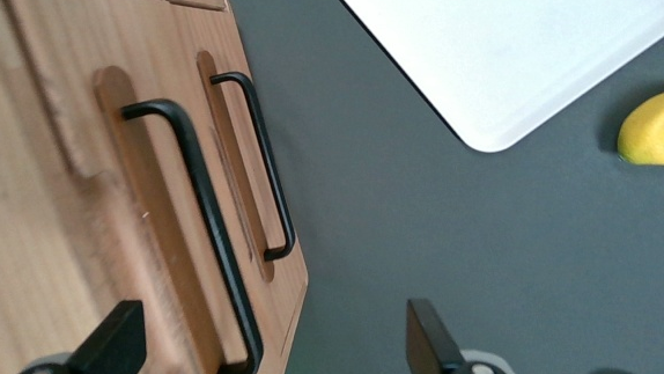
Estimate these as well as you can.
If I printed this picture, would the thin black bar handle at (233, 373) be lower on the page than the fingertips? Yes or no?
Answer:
yes
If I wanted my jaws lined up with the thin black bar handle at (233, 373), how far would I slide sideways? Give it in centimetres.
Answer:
left: 2.9 centimetres
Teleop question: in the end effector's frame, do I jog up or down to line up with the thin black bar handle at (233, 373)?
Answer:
down
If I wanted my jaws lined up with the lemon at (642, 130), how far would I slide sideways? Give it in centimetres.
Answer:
right: 32.0 centimetres
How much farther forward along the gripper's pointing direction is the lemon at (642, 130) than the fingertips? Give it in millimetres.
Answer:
255 millimetres
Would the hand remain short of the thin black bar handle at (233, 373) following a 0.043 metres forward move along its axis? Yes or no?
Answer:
yes
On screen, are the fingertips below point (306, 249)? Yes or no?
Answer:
yes
